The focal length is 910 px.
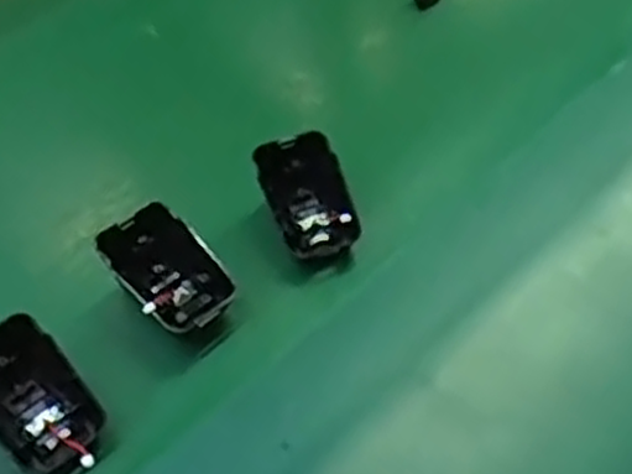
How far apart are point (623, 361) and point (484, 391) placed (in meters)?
0.07

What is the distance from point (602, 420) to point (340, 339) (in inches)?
5.21

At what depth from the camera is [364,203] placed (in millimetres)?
1095

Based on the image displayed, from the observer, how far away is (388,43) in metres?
1.00

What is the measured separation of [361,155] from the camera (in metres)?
1.08

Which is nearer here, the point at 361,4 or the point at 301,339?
the point at 301,339

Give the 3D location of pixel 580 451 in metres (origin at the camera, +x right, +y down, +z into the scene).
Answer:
(0.120, 0.097, 0.406)

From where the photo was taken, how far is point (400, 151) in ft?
3.48

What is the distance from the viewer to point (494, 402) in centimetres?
41.8

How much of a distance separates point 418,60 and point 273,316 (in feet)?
1.88

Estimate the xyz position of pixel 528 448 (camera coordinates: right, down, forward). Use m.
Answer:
(0.096, 0.095, 0.403)

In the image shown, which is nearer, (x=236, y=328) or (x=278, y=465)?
(x=278, y=465)

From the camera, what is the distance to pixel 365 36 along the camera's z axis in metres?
1.00

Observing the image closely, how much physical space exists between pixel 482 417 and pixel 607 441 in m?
0.06

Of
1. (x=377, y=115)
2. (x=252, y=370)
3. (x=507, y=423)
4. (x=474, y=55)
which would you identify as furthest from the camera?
(x=377, y=115)

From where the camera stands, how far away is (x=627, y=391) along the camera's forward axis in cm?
42.7

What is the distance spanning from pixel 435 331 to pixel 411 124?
626mm

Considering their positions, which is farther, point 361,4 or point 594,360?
point 361,4

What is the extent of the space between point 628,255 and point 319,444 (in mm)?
199

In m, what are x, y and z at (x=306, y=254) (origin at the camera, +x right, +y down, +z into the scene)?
(-0.005, 0.009, 0.490)

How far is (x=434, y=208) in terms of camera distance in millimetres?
1080

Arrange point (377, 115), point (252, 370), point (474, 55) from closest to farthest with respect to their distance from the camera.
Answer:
point (252, 370), point (474, 55), point (377, 115)

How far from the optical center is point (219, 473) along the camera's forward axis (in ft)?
1.36
